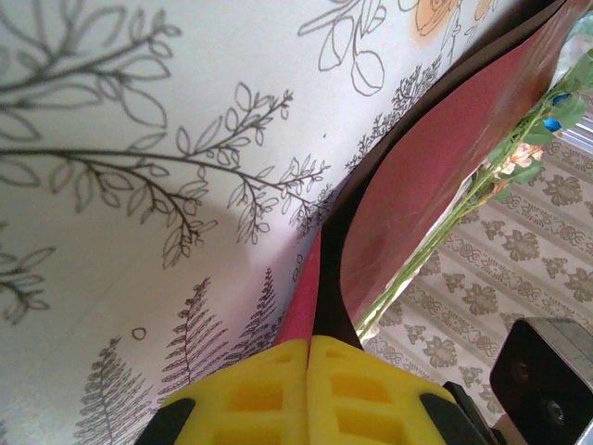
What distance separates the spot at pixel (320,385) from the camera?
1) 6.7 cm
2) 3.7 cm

1

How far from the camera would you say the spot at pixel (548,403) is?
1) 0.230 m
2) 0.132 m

2

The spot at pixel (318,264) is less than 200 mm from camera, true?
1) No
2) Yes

2

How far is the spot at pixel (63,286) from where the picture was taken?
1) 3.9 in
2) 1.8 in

2

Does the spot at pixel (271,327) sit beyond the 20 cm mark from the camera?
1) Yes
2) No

2

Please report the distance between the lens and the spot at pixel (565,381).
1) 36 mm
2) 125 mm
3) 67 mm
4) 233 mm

2

